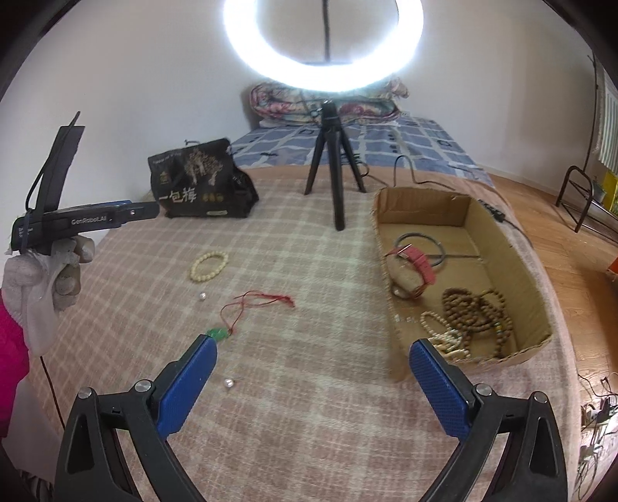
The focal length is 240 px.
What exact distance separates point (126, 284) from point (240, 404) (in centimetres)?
30.4

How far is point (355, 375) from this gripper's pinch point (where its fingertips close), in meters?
0.109

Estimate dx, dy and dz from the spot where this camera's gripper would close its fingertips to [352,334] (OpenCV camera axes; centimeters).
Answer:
(4.1, 3.2, 10.8)

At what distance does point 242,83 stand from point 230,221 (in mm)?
993

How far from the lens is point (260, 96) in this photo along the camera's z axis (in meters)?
0.917

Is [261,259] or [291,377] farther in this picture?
[261,259]

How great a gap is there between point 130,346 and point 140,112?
2.207 ft

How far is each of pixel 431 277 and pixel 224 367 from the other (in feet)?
0.765

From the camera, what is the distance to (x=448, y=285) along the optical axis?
0.260m

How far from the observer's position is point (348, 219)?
38.6cm

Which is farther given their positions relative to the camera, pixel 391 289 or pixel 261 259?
pixel 261 259

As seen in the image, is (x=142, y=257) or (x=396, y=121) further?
(x=396, y=121)

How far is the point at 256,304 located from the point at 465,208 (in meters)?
0.344

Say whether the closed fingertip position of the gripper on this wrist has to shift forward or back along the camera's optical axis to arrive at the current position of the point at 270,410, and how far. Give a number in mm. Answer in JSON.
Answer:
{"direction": "forward", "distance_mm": 59}

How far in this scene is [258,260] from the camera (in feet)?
1.086

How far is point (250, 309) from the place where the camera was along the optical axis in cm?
27.1

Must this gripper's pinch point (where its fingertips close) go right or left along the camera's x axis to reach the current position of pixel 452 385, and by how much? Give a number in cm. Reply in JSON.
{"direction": "right", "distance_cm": 5.1}

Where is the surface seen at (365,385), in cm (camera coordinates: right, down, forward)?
(5.1, 10.9, 19.8)

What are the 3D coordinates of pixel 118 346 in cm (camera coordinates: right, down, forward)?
(-27.1, 11.1, 24.0)

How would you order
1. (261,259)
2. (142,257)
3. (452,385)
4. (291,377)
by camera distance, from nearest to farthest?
1. (452,385)
2. (291,377)
3. (261,259)
4. (142,257)

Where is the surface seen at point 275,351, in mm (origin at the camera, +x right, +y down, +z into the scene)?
(-36, 86, 231)

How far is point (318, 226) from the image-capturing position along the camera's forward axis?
37.5 cm

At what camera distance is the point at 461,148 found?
731 millimetres

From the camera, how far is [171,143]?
631 millimetres

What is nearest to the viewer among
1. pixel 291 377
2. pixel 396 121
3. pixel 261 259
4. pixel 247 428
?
pixel 247 428

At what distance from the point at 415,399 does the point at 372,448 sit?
0.197 feet

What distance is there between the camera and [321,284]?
29.0 cm
